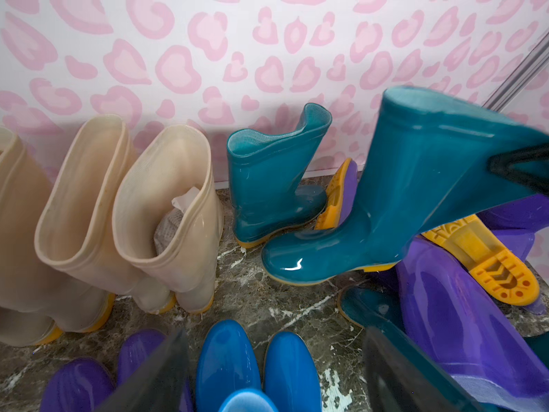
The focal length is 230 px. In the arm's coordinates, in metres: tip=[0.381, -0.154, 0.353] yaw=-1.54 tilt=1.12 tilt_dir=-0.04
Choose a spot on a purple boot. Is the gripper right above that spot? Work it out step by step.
Purple boot: at (79, 386)
Going straight down, the gripper lands at: (242, 379)
Gap right in the image: about -0.214 m
Gap up in the image: about -0.008 m
Image right, in the arm's axes = (cos(yaw), sin(yaw)) = (cos(-1.54), sin(-1.54)) = (0.031, -1.000)
Image up, in the arm's axes = (-sin(yaw), cos(yaw)) = (1.000, 0.031)
Move = gap right * image right + gap up * image up = -0.214 * (0.031, -1.000) + (-0.008) * (1.000, 0.031) = (-0.015, 0.214) m
New position = tip + move = (0.381, -0.154) + (-0.015, 0.214) = (0.366, 0.060) m
Distance to move = sqrt((-0.015)^2 + 0.214^2) = 0.215 m
Lined up (within 0.02 m)? 0.215 >= 0.02, so no
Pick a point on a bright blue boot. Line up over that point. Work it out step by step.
Bright blue boot: at (292, 387)
Going straight down, the gripper lands at: (242, 379)
Gap right in the image: about 0.070 m
Gap up in the image: about -0.009 m
Image right, in the arm's axes = (cos(yaw), sin(yaw)) = (cos(-1.54), sin(-1.54)) = (0.031, -1.000)
Image up, in the arm's axes = (-sin(yaw), cos(yaw)) = (1.000, 0.031)
Move = gap right * image right + gap up * image up = 0.070 * (0.031, -1.000) + (-0.009) * (1.000, 0.031) = (-0.007, -0.070) m
New position = tip + move = (0.381, -0.154) + (-0.007, -0.070) = (0.374, -0.224) m
Distance to move = sqrt((-0.007)^2 + (-0.070)^2) = 0.070 m
Lined up already (within 0.02 m)? 0.070 >= 0.02, so no
